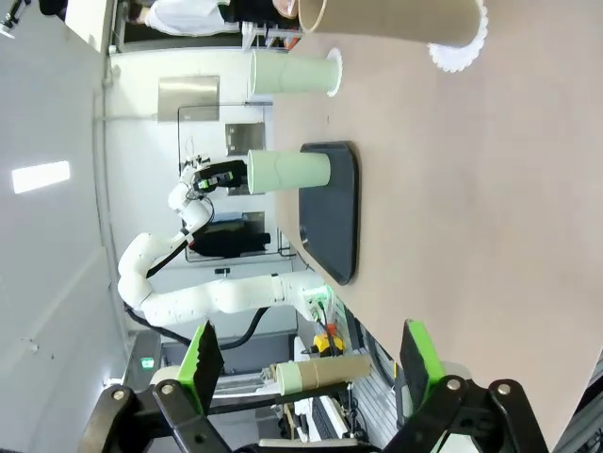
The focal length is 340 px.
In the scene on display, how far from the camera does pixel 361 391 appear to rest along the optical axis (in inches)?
37.90

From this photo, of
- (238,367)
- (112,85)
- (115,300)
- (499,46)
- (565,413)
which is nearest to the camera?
(565,413)

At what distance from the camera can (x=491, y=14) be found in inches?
9.14

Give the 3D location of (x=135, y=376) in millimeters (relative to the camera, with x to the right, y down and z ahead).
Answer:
(-2318, 1922, 4076)

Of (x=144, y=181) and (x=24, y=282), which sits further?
(x=144, y=181)

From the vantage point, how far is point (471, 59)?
0.273 metres

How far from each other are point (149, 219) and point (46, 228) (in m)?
1.882

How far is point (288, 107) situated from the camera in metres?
0.963

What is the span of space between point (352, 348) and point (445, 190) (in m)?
0.719

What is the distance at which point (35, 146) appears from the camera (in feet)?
6.900

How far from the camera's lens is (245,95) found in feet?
13.613

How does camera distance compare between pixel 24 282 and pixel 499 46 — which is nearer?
pixel 499 46

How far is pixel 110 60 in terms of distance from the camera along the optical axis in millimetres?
3605

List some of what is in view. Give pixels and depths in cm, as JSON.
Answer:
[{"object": "brown cup", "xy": [385, 18], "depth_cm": 23.2}, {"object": "black tray", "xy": [333, 208], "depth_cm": 67.3}]

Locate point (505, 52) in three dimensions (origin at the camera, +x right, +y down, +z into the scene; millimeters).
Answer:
(178, -162, 231)

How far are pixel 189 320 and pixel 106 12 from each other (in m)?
4.326

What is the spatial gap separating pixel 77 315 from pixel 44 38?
2.639 metres

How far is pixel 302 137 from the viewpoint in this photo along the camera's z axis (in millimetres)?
849
